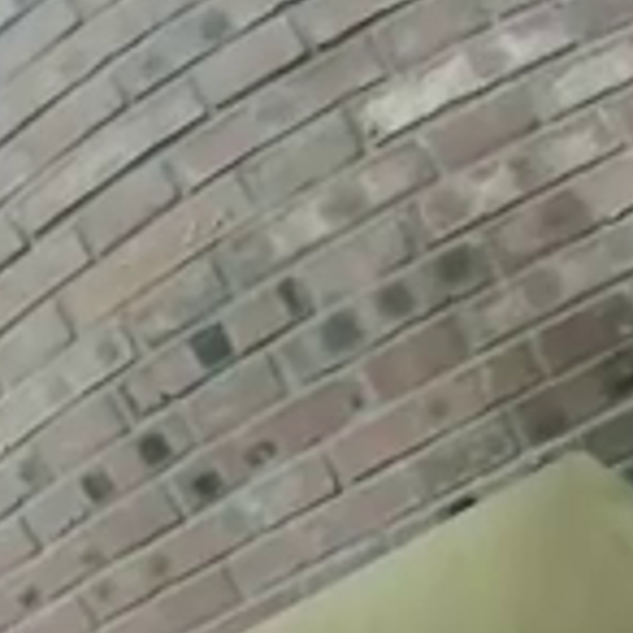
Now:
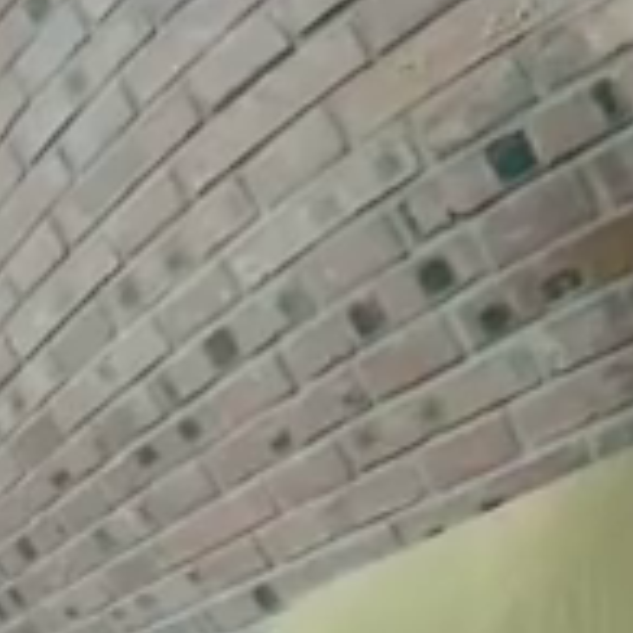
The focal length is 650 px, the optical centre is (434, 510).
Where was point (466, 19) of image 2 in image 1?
[170, 226]
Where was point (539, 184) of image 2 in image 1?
[236, 369]
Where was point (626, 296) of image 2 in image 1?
[316, 463]
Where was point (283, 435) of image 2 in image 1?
[31, 591]
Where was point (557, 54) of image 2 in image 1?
[248, 256]
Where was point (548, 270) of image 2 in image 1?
[248, 443]
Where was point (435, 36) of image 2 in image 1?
[145, 241]
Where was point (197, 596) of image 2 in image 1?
out of view
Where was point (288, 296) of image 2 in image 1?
[28, 467]
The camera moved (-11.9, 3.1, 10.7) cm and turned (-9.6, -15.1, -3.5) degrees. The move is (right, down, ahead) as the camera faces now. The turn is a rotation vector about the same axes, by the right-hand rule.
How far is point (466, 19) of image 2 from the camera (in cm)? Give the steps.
Same point in image 1: (170, 226)
Lens distortion: too large to triangulate
Estimated depth ≈ 51.4 cm
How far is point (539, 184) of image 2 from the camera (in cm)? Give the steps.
Same point in image 1: (236, 369)
Lens distortion: too large to triangulate
Estimated depth ≈ 56.8 cm
